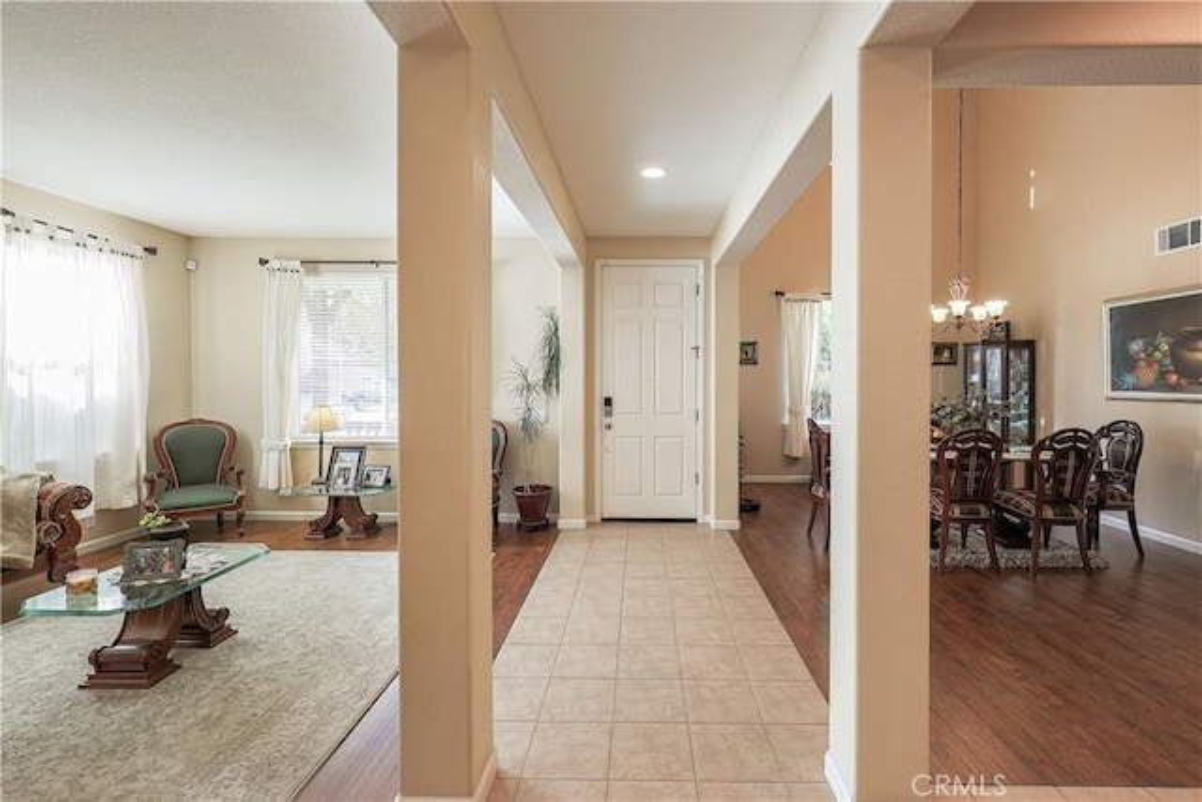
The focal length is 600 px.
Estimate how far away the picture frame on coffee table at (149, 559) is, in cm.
275.8
